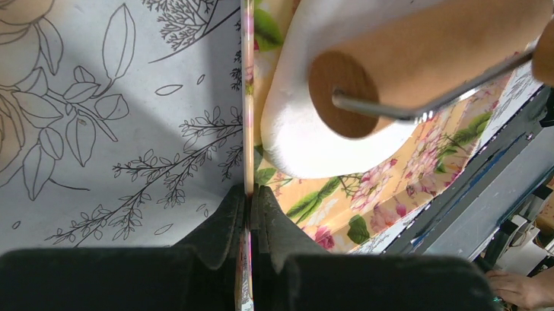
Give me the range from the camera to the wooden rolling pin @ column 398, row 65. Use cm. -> 9.3
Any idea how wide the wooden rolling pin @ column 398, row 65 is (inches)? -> 1.1
